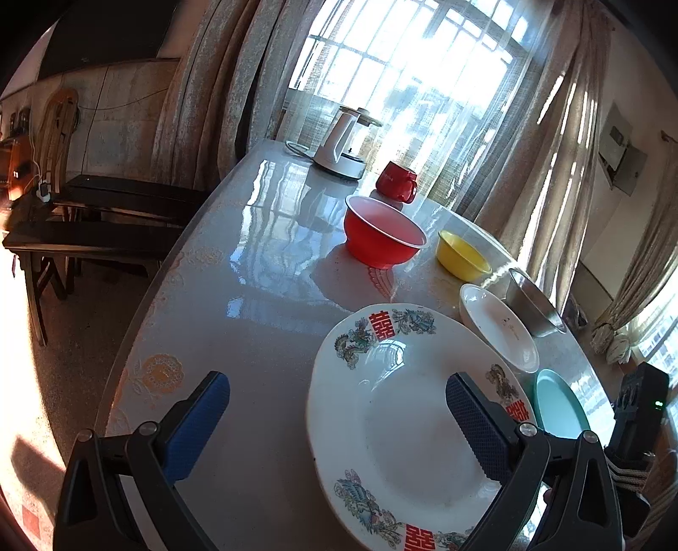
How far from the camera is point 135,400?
0.103 m

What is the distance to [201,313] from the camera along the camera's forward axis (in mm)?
167

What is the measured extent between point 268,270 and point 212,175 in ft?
3.116

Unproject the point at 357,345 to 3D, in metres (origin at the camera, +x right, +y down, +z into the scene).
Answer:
(0.013, 0.031, 0.160)

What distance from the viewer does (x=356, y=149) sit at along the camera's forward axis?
3.299 feet

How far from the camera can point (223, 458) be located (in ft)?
0.344

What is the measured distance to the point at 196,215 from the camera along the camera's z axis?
249 mm

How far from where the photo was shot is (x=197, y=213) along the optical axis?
0.252m

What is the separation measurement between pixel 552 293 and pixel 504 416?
1715 millimetres

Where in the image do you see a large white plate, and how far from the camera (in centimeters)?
[403,424], 15.4 centimeters

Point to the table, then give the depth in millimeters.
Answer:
(254,297), 199 millimeters

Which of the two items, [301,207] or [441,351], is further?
[301,207]

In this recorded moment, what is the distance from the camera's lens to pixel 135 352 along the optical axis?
122 mm

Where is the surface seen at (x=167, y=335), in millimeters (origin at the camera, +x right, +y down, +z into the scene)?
(-110, 26, 142)

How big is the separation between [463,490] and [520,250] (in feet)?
3.923

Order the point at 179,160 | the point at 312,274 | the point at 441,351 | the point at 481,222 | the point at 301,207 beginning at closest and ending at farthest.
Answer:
the point at 441,351
the point at 312,274
the point at 301,207
the point at 179,160
the point at 481,222

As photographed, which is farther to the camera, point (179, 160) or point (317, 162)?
point (179, 160)

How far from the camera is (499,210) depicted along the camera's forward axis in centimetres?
102.9

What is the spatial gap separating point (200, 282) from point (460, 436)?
234 millimetres
